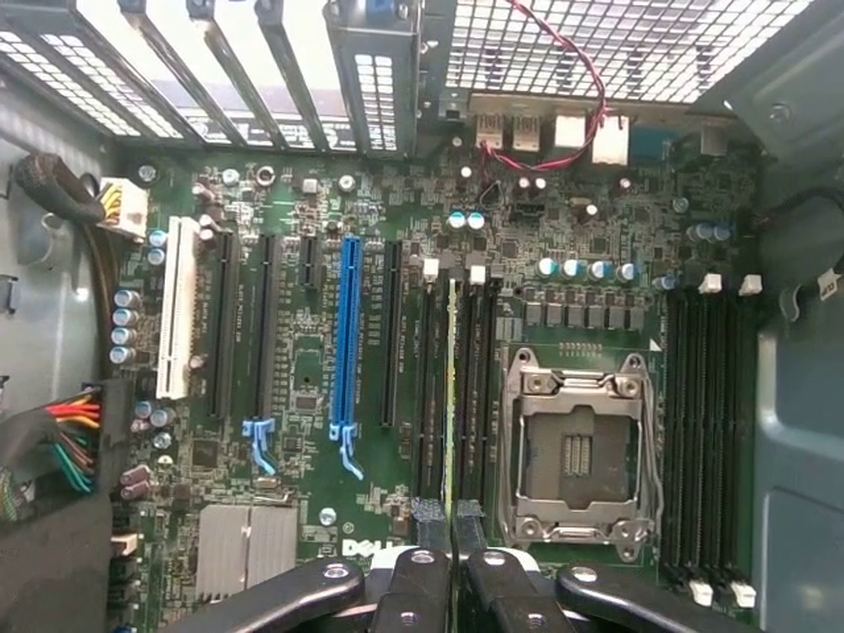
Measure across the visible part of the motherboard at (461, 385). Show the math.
Actual span ≈ 26.7 cm
Edges: (139, 385), (682, 385)
Apparent span = 682 − 139 = 543 px
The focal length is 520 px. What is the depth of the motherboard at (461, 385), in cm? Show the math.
Distance from the camera = focal length × actual span ÷ apparent span = 520 × 26.7 ÷ 543 = 25.6 cm
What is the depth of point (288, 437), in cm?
25.5
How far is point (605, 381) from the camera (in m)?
0.26
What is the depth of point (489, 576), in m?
0.09
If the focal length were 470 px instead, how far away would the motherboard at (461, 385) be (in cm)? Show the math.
Distance from the camera = focal length × actual span ÷ apparent span = 470 × 26.7 ÷ 543 = 23.1 cm
